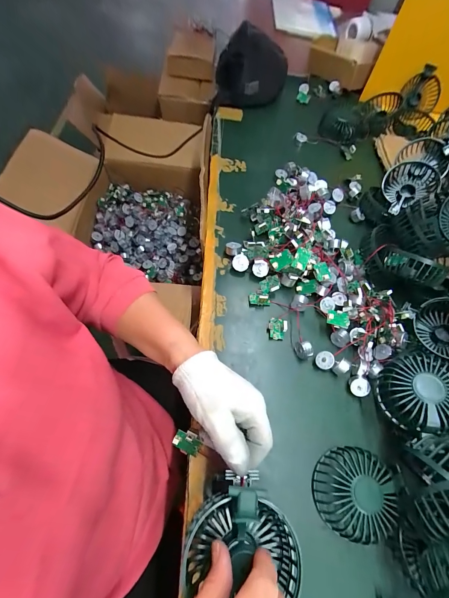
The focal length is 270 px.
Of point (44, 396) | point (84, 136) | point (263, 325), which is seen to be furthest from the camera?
point (84, 136)

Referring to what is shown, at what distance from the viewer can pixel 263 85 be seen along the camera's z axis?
66.2 cm

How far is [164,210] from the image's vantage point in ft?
2.321

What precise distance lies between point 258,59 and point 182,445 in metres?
0.776

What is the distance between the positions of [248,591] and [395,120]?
85.0 cm

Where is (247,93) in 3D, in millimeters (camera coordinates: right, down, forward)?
(55, -457, 649)

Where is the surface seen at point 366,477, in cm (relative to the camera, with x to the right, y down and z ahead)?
(14.5, 18.3, 25.9)

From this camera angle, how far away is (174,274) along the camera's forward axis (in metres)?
0.667

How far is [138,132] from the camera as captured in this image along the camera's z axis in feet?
2.456

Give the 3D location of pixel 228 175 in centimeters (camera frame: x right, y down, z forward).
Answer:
(1.0, -23.5, 55.1)

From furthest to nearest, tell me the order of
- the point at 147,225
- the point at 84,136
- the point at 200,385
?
the point at 84,136 > the point at 147,225 > the point at 200,385

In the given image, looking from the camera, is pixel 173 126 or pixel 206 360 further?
pixel 173 126

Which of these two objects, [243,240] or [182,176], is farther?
[182,176]

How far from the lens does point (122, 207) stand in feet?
2.239

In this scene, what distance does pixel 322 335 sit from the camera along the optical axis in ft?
1.241

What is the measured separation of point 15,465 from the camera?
0.568ft

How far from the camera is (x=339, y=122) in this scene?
0.590m

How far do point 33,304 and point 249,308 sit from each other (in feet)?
0.807

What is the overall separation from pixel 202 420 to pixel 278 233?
0.292 metres

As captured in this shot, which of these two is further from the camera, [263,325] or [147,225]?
[147,225]

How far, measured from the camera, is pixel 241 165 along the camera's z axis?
1.782 ft

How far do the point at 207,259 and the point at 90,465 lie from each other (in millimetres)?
293

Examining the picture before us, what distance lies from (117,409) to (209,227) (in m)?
0.306
